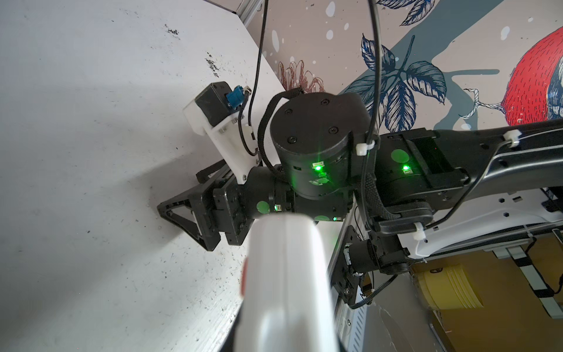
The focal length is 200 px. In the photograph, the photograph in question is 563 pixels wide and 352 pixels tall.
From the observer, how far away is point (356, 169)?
14.1cm

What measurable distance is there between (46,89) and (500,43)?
0.818m

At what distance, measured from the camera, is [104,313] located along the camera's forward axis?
0.175 meters

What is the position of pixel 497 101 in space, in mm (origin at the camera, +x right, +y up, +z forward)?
(535, 162, 486)

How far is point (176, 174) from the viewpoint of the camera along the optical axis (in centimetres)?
27.9

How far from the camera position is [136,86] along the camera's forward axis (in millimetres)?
293

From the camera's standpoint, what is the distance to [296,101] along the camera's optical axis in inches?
5.89

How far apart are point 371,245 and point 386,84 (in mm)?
436

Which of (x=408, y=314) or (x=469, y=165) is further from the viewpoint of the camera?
(x=408, y=314)

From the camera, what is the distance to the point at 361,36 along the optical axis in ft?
1.895

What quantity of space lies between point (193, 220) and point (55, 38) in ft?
0.909

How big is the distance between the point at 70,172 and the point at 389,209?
1.007ft

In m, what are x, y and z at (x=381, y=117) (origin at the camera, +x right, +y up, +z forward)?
(0.316, 0.160, 0.622)

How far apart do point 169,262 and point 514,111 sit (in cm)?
77.5

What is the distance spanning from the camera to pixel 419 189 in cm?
16.0

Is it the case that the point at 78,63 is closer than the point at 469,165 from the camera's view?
No

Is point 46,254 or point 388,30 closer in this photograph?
point 46,254

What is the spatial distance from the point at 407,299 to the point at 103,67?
2.888 ft

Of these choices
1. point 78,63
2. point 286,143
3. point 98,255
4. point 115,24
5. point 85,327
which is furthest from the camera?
point 115,24

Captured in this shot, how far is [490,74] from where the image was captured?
0.476 meters

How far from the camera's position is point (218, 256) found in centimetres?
26.9

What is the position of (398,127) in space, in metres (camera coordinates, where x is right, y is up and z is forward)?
(0.363, 0.127, 0.607)

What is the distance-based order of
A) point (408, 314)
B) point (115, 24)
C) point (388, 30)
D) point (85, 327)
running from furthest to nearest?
point (408, 314), point (388, 30), point (115, 24), point (85, 327)
